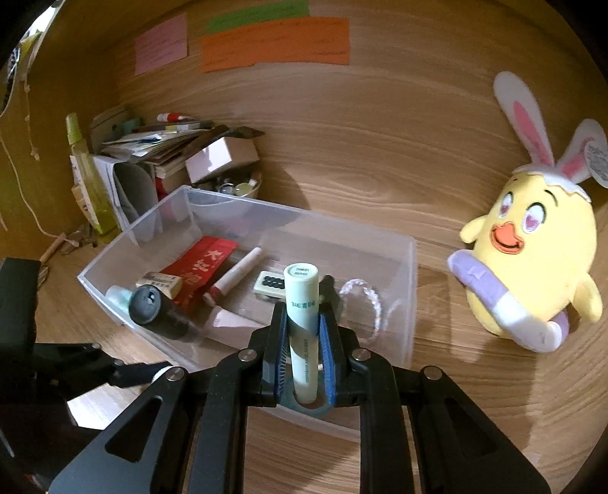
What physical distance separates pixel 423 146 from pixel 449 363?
0.761 ft

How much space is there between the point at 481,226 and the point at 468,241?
27mm

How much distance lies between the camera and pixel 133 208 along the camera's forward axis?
24.6cm

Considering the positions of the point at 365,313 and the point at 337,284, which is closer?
the point at 365,313

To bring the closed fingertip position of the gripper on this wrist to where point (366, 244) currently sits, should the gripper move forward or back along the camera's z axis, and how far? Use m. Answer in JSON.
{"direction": "forward", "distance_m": 0.072}

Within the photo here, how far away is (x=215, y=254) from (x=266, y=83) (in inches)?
8.67

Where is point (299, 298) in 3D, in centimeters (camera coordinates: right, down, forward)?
(0.0, 2.0, 10.1)

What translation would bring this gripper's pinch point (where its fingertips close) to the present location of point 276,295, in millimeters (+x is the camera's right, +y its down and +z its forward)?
(-22, 3, 80)

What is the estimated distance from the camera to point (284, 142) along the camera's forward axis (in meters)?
0.286

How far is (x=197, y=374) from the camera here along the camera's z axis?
7.1cm

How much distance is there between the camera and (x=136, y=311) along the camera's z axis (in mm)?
108

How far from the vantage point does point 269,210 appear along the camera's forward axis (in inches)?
8.59

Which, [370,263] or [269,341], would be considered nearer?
[269,341]

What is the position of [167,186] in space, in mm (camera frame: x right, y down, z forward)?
(-177, -87, 267)

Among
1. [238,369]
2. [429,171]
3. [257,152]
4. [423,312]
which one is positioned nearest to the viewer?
[238,369]

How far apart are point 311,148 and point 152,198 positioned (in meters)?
0.223

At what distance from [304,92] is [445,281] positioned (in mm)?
283

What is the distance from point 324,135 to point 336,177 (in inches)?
2.25

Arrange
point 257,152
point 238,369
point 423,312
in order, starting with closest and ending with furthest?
point 238,369
point 423,312
point 257,152

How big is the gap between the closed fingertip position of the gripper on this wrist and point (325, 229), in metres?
0.100

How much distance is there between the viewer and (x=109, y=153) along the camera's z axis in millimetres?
228

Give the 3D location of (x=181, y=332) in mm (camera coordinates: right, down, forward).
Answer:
(-82, 56, 141)

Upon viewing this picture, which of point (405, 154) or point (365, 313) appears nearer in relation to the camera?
point (365, 313)

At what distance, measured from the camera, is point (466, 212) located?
0.808 ft

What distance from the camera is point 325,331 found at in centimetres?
9.4

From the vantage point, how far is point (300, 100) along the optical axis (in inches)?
9.51

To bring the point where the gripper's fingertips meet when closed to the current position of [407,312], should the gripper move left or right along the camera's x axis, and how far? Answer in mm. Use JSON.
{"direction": "right", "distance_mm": 66}
